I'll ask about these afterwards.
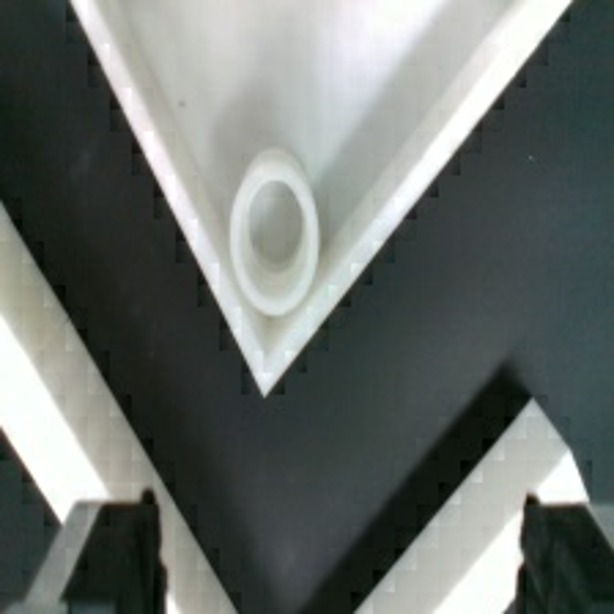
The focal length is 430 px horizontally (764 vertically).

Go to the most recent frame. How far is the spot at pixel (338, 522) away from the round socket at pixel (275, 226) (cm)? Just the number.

8.6

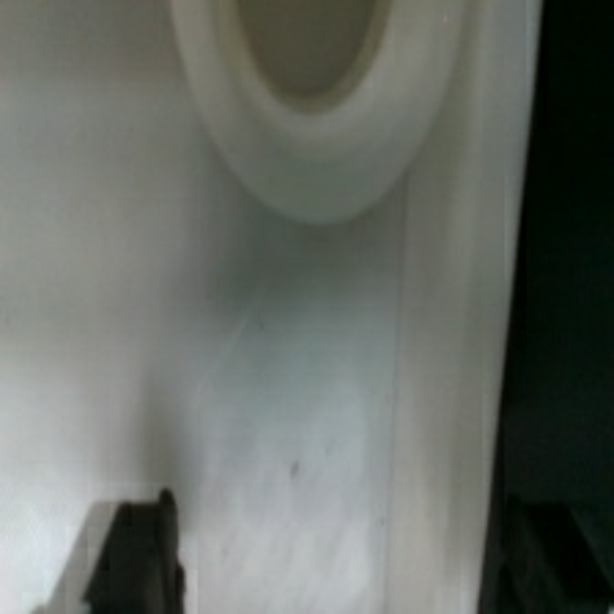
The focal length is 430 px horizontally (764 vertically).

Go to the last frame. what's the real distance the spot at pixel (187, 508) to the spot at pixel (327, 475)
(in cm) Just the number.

3.2

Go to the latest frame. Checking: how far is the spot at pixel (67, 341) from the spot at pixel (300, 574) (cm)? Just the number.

5.9

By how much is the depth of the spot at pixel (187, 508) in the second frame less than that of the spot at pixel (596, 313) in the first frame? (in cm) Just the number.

10.2

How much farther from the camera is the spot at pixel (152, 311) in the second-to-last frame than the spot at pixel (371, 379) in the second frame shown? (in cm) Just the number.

9.5

